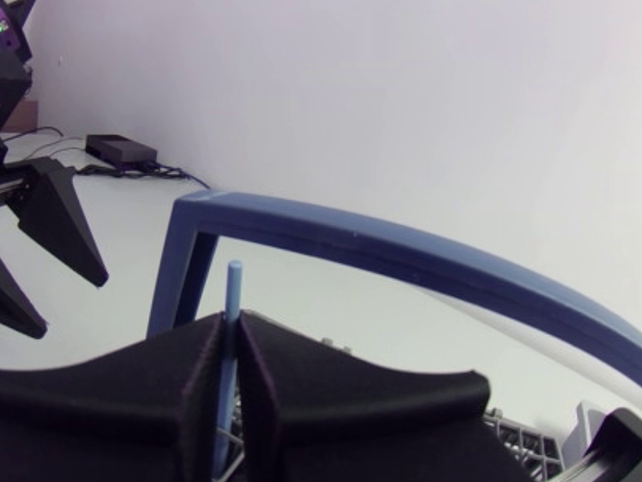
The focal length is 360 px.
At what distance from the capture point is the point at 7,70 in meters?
0.111

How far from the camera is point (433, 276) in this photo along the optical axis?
0.101m

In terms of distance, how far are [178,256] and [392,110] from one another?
0.578 m

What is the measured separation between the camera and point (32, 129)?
4.773 feet

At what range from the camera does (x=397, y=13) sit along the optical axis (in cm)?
56.4

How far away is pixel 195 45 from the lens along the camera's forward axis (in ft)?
2.633

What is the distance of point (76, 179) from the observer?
2.191 ft

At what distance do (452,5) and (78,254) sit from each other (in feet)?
2.185

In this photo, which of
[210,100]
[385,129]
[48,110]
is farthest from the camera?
[48,110]

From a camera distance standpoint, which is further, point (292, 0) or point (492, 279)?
point (292, 0)

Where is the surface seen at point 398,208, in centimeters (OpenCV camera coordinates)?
(14.3, -5.7, 64.9)

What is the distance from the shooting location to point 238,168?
0.813 meters

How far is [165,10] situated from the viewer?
2.731 feet

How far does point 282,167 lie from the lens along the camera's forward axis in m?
0.752

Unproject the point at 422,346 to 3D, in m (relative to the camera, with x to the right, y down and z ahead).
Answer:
(0.143, 0.141, 0.467)

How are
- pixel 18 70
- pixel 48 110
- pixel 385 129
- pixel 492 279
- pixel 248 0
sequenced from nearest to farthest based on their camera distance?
1. pixel 492 279
2. pixel 18 70
3. pixel 385 129
4. pixel 248 0
5. pixel 48 110

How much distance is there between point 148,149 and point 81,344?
0.728 m

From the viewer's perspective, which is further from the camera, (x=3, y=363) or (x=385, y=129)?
(x=385, y=129)

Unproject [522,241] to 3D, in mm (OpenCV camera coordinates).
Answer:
(348, 5, 547)

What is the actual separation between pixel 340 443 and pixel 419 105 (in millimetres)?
633

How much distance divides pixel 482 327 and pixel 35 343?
0.632m

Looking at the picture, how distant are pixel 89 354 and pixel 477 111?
640 millimetres

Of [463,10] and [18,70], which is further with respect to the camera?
[463,10]
